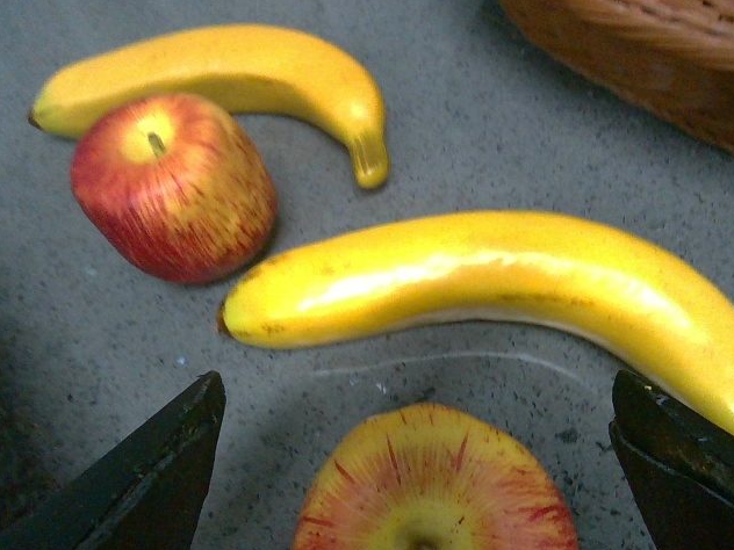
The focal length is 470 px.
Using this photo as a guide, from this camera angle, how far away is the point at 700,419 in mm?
81

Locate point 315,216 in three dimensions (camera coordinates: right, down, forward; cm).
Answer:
(-2.4, -2.7, 21.4)

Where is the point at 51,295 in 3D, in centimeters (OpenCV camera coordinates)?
(-14.0, 0.9, 20.4)

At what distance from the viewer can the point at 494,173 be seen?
22.0 centimetres

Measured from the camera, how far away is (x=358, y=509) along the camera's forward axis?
9.9 cm

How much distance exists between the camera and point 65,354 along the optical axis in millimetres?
189

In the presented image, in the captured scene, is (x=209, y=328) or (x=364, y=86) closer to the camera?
(x=209, y=328)

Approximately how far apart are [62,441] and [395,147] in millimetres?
190

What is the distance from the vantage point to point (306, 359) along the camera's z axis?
0.180m

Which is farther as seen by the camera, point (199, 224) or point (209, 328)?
point (209, 328)

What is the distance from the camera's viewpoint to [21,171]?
24.4 cm

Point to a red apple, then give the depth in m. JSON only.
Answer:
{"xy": [432, 497], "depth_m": 0.100}

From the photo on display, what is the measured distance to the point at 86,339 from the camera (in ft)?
0.628

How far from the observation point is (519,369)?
17.2cm

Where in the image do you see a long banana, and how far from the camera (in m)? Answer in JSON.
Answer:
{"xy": [486, 281], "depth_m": 0.157}

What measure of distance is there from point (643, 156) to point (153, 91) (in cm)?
23.9

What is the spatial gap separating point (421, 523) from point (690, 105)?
0.213 metres

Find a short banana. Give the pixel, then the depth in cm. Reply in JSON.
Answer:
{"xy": [218, 71], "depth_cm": 22.7}

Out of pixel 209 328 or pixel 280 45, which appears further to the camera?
pixel 280 45

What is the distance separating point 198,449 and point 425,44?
10.20 inches
